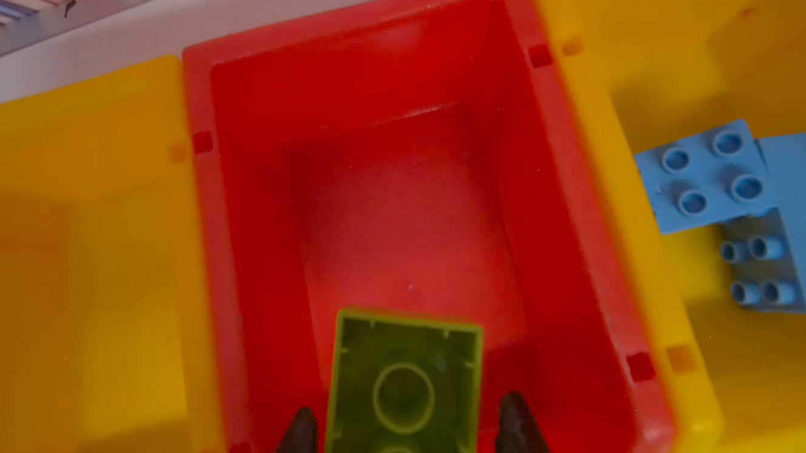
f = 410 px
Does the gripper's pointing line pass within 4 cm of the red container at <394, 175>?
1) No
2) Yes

2)

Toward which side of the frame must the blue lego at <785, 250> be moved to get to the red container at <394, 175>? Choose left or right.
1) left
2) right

1)

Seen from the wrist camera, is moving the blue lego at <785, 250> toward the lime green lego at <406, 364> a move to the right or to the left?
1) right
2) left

2)

